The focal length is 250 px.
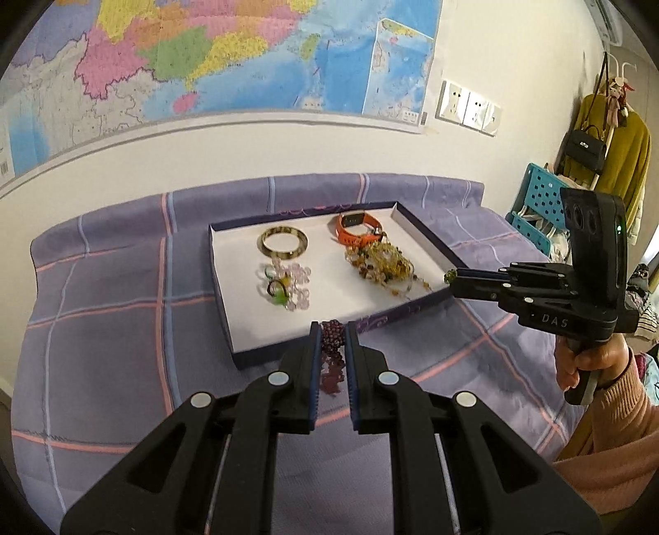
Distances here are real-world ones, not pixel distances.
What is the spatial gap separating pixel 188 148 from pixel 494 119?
691 millimetres

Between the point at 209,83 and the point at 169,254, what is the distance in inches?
9.27

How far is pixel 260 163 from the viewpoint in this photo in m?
0.363

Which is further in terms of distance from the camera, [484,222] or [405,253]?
[484,222]

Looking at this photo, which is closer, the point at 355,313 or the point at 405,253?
the point at 355,313

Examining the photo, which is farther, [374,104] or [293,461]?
[374,104]

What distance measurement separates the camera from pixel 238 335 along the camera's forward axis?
21.8cm

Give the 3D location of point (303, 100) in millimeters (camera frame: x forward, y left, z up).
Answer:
(319, 41, 248)

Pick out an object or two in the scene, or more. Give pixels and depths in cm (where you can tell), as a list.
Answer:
- purple beaded bracelet (332, 342)
- tray (264, 357): 19.6 cm

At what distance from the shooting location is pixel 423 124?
428 mm

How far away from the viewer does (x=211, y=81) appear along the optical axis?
0.244 m

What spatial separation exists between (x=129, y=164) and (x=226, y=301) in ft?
0.862

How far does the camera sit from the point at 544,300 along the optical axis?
0.129 meters

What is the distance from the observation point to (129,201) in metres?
0.287

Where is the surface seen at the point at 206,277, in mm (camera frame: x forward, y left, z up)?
(264, 142, -14)

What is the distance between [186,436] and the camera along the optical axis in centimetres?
5.0

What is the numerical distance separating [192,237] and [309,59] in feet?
1.000

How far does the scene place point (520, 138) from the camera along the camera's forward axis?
57.0cm
